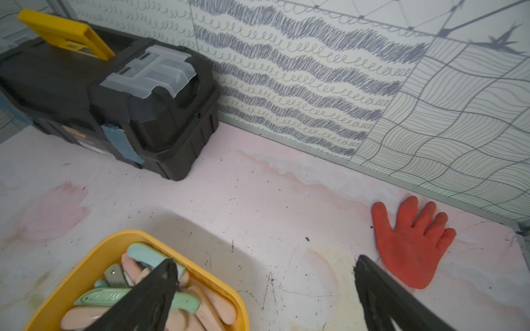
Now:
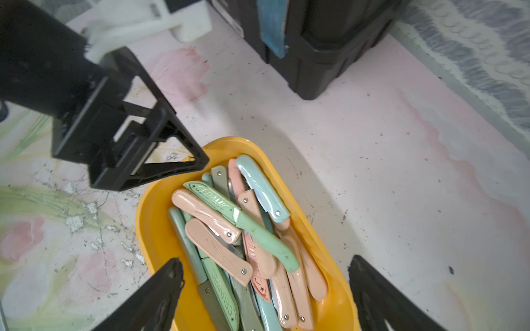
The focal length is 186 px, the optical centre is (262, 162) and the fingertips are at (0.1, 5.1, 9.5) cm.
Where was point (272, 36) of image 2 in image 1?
[129, 154]
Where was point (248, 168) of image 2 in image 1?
[139, 252]
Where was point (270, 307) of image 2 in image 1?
out of view
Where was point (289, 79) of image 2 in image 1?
[160, 173]
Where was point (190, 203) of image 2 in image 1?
[83, 316]
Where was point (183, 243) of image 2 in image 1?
out of view
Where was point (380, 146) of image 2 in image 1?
[239, 187]
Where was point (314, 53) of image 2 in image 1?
[156, 155]
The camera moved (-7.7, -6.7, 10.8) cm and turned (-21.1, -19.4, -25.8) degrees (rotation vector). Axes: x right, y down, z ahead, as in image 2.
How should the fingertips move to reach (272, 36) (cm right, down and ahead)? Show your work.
In image 1: (129, 154)
Lens distortion: small
With the camera's turn undone = (129, 154) rotated by (21.1, 19.4, 25.8) degrees = (226, 45)
Parallax in x = 226 - 272 = -46 px
Pixels from centre = 226 - 262 = -36 px
Depth = (focal length × move right - pixels from centre × move ahead) / parallax = (186 × (-7.7) - (-36) × 10.8) / (-46) = (-1432.2 - (-388.8)) / (-46) = -1043.4 / (-46) = 22.7 cm
Right of the camera ≈ 1.2 cm
Down from the camera ≈ -14.4 cm
Offset = (right, down, depth) - fingertips = (1.2, -14.4, 22.7) - (0.1, 5.1, 9.5) = (1.1, -19.5, 13.2) cm
Is that point where the fingertips would close? no
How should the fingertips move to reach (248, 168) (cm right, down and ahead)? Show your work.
In image 1: (139, 252)
Lens distortion: small
With the camera's turn undone = (139, 252) rotated by (21.1, 19.4, 25.8) degrees = (211, 135)
Parallax in x = 211 - 248 = -37 px
Pixels from centre = 211 - 262 = -51 px
Depth = (focal length × move right - pixels from centre × move ahead) / parallax = (186 × (-7.7) - (-51) × 10.8) / (-37) = (-1432.2 - (-550.8)) / (-37) = -881.4 / (-37) = 23.8 cm
Right of the camera = (x - centre x) × depth / focal length = (248 - 262) × 23.8 / 186 = -1.8 cm
Down from the camera = (y - centre y) × depth / focal length = (168 - 162) × 23.8 / 186 = 0.8 cm
Offset = (right, down, depth) - fingertips = (-1.8, 0.8, 23.8) - (0.1, 5.1, 9.5) = (-1.9, -4.3, 14.3) cm
Is that point where the fingertips would close? no
